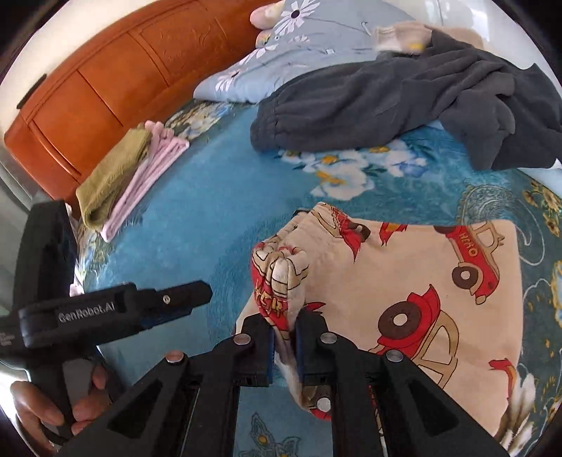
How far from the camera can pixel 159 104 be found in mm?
675

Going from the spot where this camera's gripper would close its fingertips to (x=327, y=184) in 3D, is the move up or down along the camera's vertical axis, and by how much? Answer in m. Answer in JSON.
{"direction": "up", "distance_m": 0.108}

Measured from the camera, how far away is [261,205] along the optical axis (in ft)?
0.921

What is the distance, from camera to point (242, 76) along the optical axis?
463 millimetres

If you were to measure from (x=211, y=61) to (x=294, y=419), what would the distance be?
1.213 meters

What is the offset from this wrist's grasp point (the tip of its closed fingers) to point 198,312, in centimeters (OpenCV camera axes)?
(-9.5, 4.5, 9.8)

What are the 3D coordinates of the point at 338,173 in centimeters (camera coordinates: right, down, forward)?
(7.6, -8.9, 26.6)

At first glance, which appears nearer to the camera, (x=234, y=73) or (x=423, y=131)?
(x=423, y=131)

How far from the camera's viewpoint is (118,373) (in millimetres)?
218

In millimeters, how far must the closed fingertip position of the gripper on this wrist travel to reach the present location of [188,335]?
155

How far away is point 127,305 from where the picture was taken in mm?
89

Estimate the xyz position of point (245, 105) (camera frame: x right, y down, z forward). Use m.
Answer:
(-0.093, -0.367, 0.496)

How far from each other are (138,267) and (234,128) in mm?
351

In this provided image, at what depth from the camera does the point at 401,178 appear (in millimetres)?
227

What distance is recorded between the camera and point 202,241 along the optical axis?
0.284m

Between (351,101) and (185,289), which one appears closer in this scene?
(185,289)

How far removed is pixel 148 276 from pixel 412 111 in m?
0.445

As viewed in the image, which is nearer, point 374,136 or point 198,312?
point 198,312

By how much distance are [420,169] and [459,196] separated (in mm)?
63

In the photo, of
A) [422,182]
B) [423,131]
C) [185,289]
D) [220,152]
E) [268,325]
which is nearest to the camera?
[268,325]

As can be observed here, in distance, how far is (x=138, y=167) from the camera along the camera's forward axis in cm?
39.6

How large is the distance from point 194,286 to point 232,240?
12.3 cm

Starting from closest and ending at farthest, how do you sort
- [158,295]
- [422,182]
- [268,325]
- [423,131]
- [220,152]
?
[268,325]
[158,295]
[422,182]
[423,131]
[220,152]

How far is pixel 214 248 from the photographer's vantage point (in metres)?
0.269

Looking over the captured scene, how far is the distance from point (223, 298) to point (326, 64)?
572 mm

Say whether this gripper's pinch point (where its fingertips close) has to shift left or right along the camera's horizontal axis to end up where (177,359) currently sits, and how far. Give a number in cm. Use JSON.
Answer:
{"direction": "left", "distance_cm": 3.6}

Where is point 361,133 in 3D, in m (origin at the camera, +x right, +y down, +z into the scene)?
(0.116, -0.153, 0.265)
